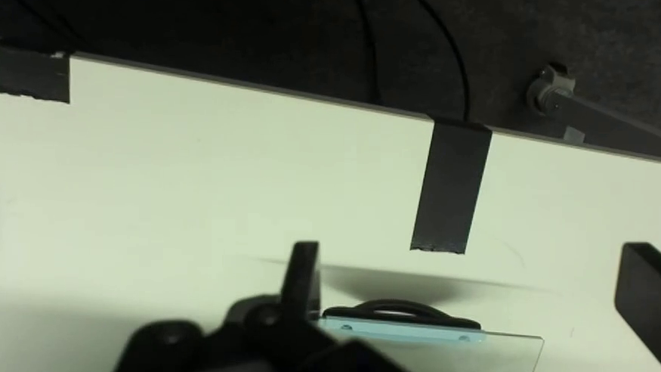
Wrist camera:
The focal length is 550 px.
the door at [448, 359] depth: 52.6 cm
3D distance between the handle at [402, 311] and the surface at [444, 303]: 4.3 cm
nearer to lens (the surface at [591, 227] / the surface at [652, 314]): the surface at [652, 314]
viewer distance to the handle at [402, 311]: 48.9 cm
the surface at [13, 148] observed depth: 42.9 cm
